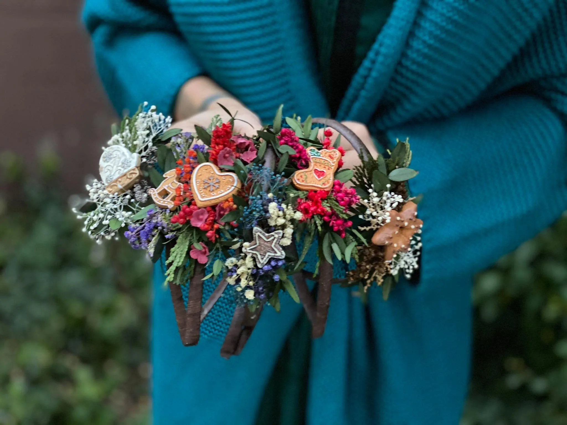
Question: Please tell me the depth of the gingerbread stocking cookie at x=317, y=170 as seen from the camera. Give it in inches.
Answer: 24.5 inches

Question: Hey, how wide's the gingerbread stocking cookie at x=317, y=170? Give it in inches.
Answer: 1.6 inches

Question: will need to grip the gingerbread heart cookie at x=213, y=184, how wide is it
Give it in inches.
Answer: 1.4 inches

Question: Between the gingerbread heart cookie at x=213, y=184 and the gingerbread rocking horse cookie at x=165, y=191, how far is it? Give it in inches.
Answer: 1.9 inches

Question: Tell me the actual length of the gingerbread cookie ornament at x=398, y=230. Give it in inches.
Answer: 2.0 inches

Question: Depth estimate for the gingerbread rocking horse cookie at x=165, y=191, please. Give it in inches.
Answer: 25.0 inches

